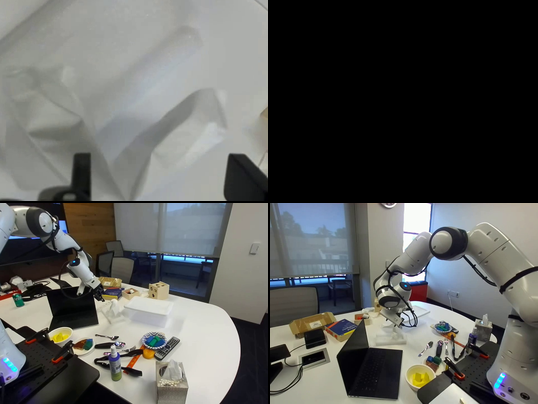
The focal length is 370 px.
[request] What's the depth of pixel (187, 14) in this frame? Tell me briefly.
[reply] Roughly 356 mm.
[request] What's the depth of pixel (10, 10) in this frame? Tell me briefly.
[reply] Roughly 269 mm.
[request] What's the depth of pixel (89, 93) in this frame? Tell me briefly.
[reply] Roughly 341 mm.
